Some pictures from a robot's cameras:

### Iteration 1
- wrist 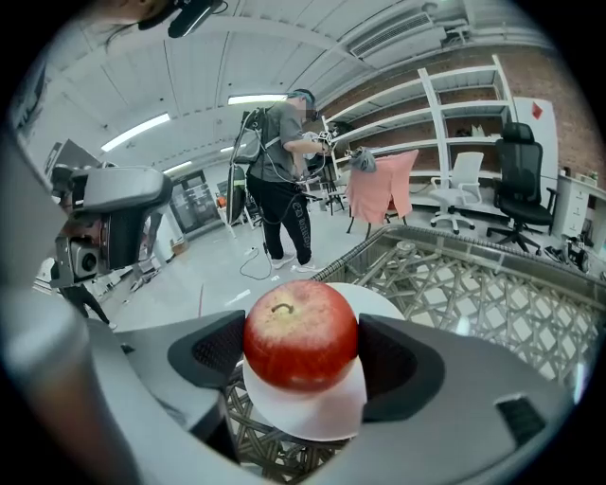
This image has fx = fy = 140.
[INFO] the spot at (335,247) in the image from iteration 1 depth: 4.9 feet

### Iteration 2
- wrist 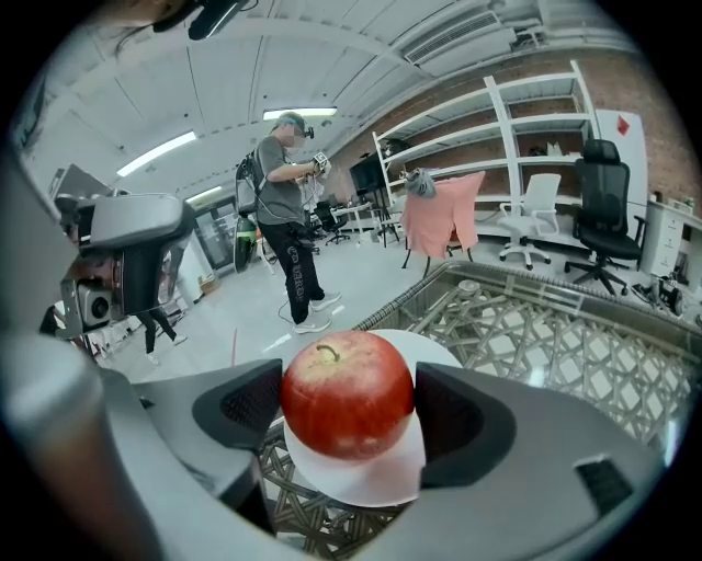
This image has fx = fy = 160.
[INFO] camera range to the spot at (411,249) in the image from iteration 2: 4.8 feet
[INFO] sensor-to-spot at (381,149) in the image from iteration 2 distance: 7.6 feet
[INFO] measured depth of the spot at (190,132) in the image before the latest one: 7.3 feet
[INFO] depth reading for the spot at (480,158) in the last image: 5.5 feet
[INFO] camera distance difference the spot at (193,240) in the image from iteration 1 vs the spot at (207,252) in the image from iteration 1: 5.7 feet
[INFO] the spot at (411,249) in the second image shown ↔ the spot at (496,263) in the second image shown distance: 2.8 feet
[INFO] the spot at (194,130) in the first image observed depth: 7.3 feet
